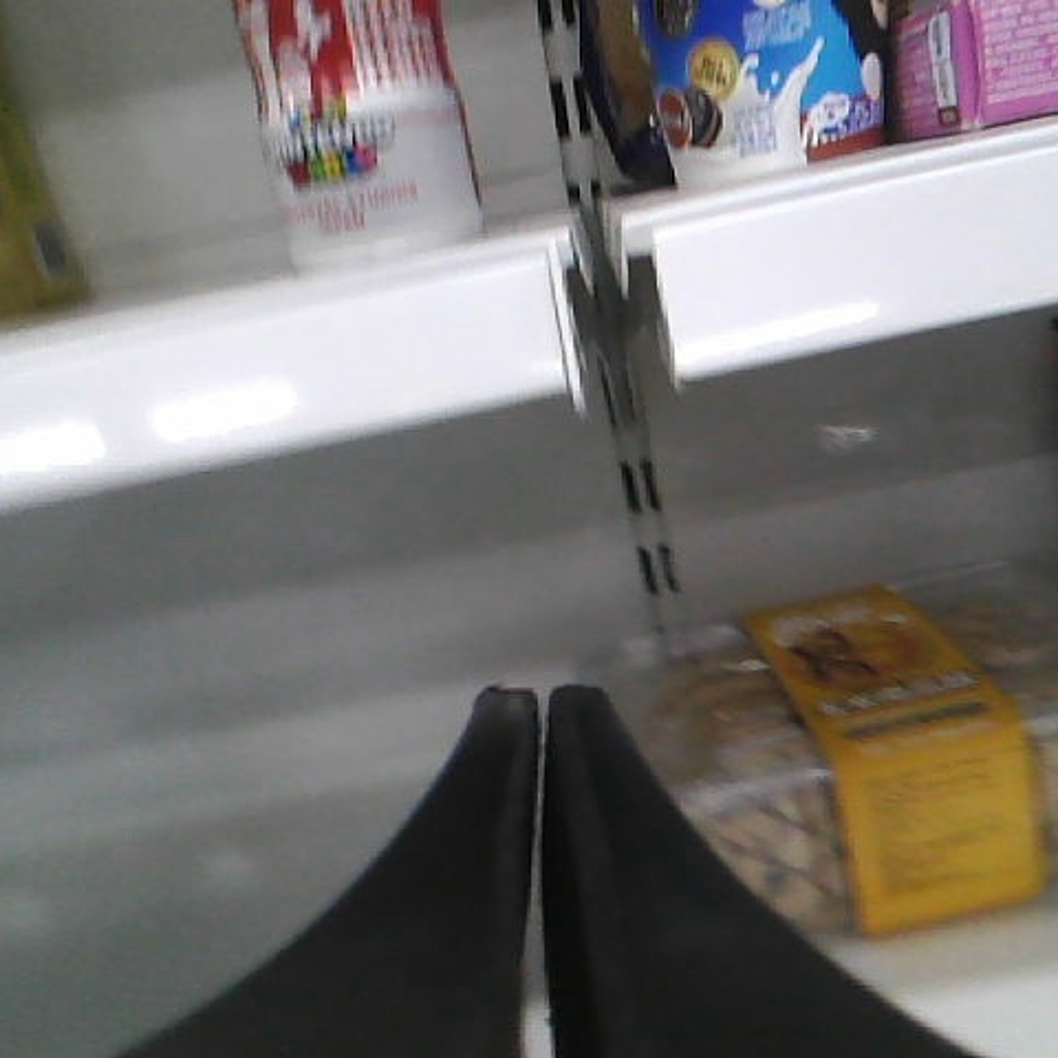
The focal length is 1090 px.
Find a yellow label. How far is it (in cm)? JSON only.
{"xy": [904, 763], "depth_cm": 40.8}
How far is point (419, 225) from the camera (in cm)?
26.8
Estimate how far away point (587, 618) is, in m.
0.63
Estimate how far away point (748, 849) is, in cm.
41.9
